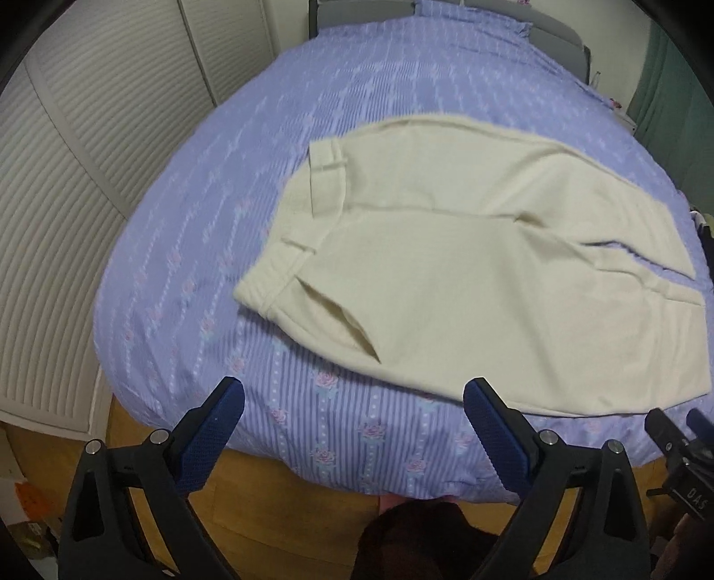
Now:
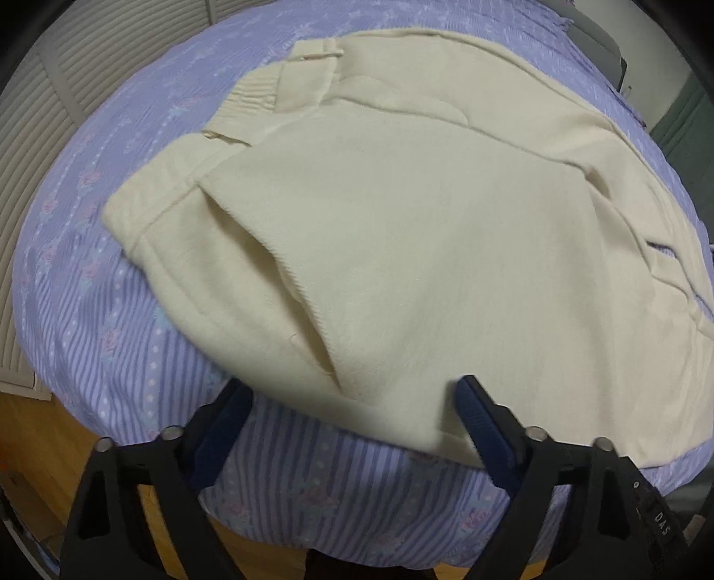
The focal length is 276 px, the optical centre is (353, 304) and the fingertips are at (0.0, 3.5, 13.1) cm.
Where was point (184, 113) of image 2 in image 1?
[248, 213]
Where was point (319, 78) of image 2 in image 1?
[337, 187]
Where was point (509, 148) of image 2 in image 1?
[458, 219]
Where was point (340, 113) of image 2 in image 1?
[357, 217]
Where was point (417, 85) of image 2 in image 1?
[398, 181]
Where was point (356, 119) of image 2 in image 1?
[367, 220]
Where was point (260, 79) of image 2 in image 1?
[299, 190]
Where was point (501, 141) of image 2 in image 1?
[453, 215]
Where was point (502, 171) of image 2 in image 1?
[453, 238]
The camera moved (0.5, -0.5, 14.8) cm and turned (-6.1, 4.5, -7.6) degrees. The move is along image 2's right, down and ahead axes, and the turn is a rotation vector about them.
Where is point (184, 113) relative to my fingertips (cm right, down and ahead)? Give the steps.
In image 1: (248, 213)
Lens distortion: too large to triangulate
Depth by eye ≈ 17.2 cm
Right of the camera ≈ -15.6 cm
Down from the camera ≈ -17.6 cm
From the fingertips = (right, down, depth) - fingertips = (-15.6, -17.6, 17.2) - (0.0, 3.5, 13.1) = (-15.6, -21.1, 4.1) cm
Would closing now pinch that exact spot? no
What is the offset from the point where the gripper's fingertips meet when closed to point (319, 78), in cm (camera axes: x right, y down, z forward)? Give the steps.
In image 1: (337, 187)
Lens distortion: too large to triangulate
Depth by eye ≈ 16.7 cm
Right of the camera ≈ -2.7 cm
Down from the camera ≈ -18.4 cm
From the fingertips = (right, down, depth) - fingertips = (-2.7, -18.4, 16.7) - (0.0, 3.5, 13.1) = (-2.7, -21.9, 3.6) cm
Would closing now pinch that exact spot? no
